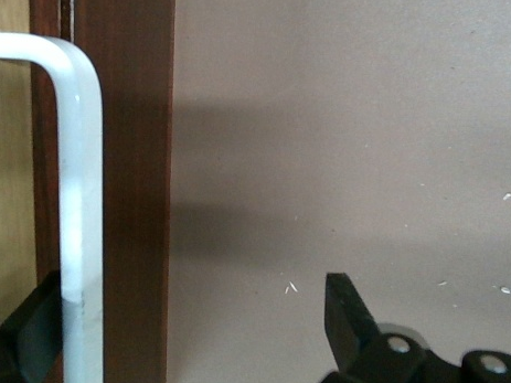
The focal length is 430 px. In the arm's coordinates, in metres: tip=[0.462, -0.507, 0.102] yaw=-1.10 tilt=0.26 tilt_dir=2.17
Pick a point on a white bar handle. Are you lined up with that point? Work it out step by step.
White bar handle: pixel (80, 197)
Spot straight below the gripper: (255, 210)
Error right in the picture ≈ -0.021 m
Error up in the picture ≈ 0.050 m
Picture right, in the arm's axes = (cos(yaw), sin(yaw)) = (cos(-1.10), sin(-1.10)) = (0.454, -0.891)
Picture up, in the arm's axes = (-sin(yaw), cos(yaw)) = (0.891, 0.454)
Move = error right × picture right + error up × picture up = -0.021 × (0.454, -0.891) + 0.050 × (0.891, 0.454) = (0.035, 0.041) m
New position = tip + move = (0.462, -0.507) + (0.035, 0.041) = (0.497, -0.466) m
Length of the move = √(0.035² + 0.041²) = 0.054 m
Lined up (within 0.02 m)? 0.054 ≥ 0.02, so no
